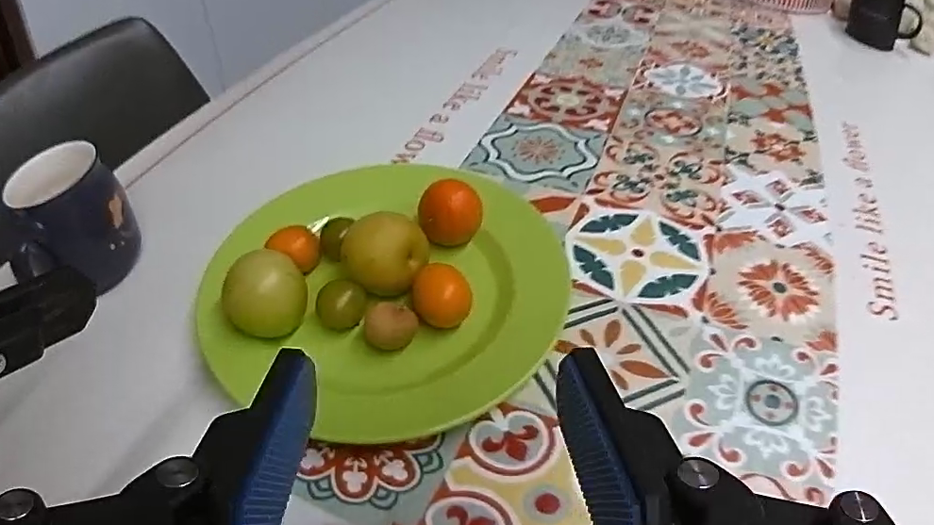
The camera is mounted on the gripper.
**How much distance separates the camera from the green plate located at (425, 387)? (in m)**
Somewhere near 0.280 m.

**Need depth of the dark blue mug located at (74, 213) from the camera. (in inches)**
Close to 12.6 in.

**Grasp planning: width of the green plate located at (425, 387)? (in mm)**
Roughly 213 mm.

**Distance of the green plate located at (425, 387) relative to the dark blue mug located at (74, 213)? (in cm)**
Around 24.5 cm.

